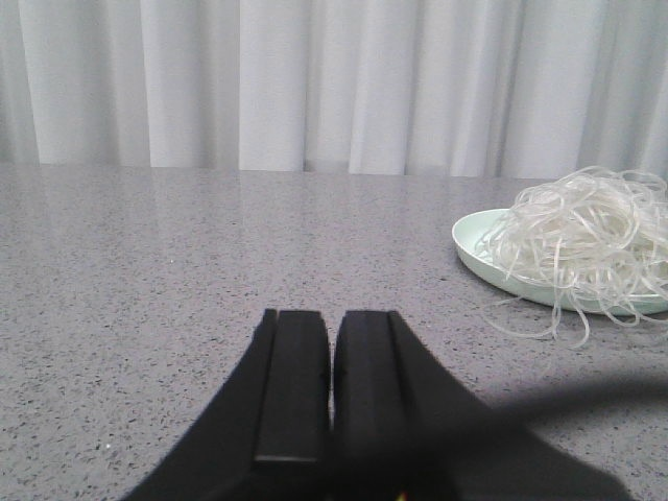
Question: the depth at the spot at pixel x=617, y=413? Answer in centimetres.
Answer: The camera is 25.4 cm from the spot at pixel x=617, y=413.

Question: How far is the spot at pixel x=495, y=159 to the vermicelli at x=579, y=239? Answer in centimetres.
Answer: Looks like 43.4 cm.

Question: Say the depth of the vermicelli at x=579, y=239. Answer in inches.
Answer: 13.4 in.

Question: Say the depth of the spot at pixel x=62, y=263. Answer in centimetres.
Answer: It's 40.3 cm away.

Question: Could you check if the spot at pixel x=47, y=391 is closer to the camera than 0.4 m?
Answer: yes

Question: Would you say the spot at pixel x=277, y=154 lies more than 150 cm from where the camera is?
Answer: no

